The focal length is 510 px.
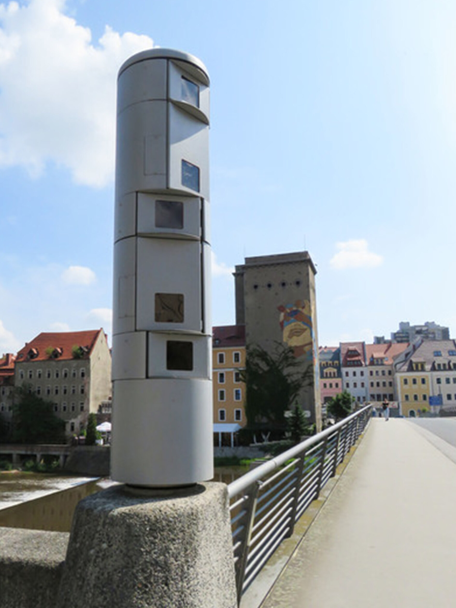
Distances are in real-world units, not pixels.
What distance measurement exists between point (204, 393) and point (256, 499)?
130cm

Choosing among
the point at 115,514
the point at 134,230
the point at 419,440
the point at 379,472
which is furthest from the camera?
the point at 419,440

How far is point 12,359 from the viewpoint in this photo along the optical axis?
7481 cm

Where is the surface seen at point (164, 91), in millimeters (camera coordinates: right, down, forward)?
(-324, -1082, 2609)

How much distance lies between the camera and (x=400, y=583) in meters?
3.63

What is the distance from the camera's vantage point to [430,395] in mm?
75938

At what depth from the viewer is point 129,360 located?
7.85ft

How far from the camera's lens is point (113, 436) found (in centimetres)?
234

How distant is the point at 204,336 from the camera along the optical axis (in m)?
2.55

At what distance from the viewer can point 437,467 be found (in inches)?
376

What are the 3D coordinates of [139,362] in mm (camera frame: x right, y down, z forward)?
(-410, 271, 2365)

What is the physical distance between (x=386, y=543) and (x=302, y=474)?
977 millimetres

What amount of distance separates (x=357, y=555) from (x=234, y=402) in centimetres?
5135

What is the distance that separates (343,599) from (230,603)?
137cm

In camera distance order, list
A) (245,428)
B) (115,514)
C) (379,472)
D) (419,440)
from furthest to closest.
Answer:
(245,428)
(419,440)
(379,472)
(115,514)

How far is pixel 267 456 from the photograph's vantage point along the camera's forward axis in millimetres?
45250

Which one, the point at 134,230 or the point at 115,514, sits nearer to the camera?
the point at 115,514

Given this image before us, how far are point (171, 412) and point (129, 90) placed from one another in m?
1.66

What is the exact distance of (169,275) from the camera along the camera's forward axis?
2.49 m

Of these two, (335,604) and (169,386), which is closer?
(169,386)

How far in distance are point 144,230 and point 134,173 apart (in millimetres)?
303

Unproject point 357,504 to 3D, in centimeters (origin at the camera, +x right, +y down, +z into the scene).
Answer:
(159, 245, 626)

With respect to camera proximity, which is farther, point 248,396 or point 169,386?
point 248,396
